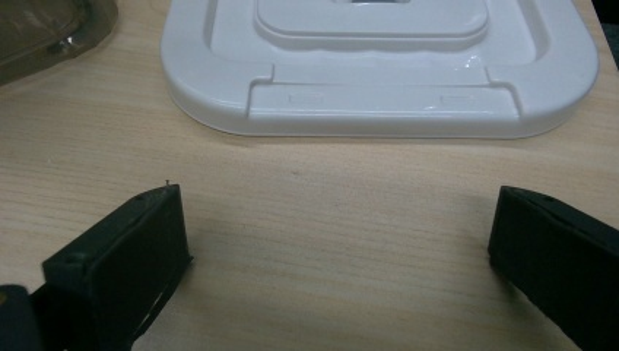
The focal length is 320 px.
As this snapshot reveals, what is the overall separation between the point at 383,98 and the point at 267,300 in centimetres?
7.5

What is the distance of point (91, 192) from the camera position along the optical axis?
0.105 meters

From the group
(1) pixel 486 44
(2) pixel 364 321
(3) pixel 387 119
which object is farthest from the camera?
(1) pixel 486 44

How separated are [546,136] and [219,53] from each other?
128 mm

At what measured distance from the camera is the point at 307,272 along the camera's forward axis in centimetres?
9.4

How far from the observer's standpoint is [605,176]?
109mm

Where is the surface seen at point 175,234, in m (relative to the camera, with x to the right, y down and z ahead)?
(-0.032, 0.014, 0.076)

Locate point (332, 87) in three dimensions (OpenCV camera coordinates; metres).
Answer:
(0.008, -0.031, 0.113)

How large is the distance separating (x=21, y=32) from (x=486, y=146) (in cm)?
19.2

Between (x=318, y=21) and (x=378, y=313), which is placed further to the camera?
(x=318, y=21)

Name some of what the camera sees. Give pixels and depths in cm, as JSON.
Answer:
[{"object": "smooth white lid", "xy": [380, 81], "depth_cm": 11.6}]

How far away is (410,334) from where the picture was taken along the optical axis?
86 mm

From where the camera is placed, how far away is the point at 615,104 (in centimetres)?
12.3

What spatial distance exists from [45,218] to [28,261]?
0.013 meters

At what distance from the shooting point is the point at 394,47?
0.409ft

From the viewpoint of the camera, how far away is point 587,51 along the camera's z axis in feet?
0.382

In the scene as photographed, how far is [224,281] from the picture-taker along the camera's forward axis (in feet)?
0.302
